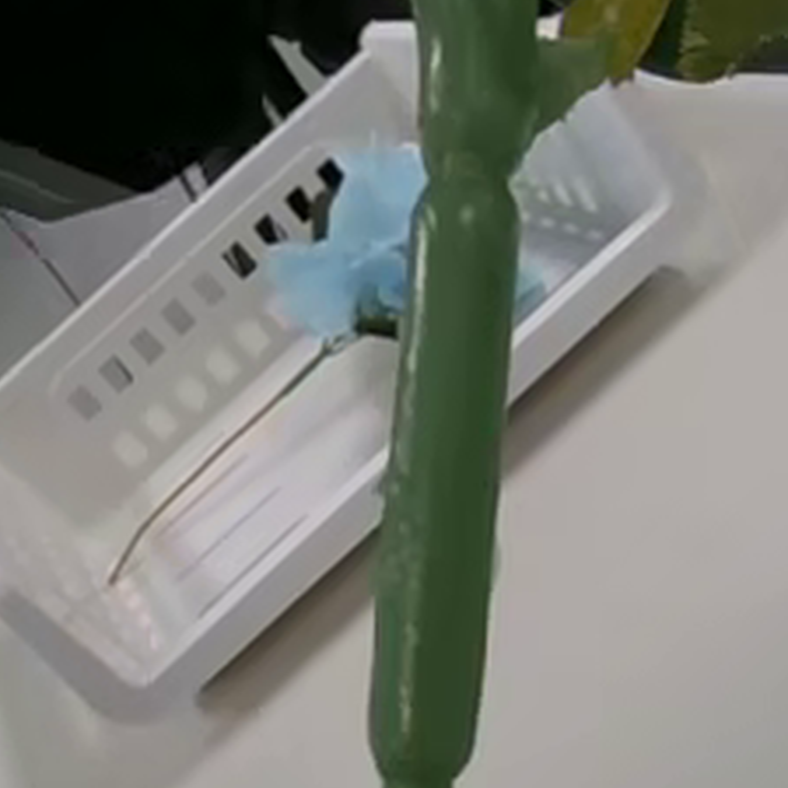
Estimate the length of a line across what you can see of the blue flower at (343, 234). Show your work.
Actual size ≈ 9.9 cm
Edge pixels: (327, 341), (358, 147)
Apparent size = √((358 - 327)² + (341 - 147)²) = 196 px
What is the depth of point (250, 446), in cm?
78.4
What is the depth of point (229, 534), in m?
0.721
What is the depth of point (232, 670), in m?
0.634
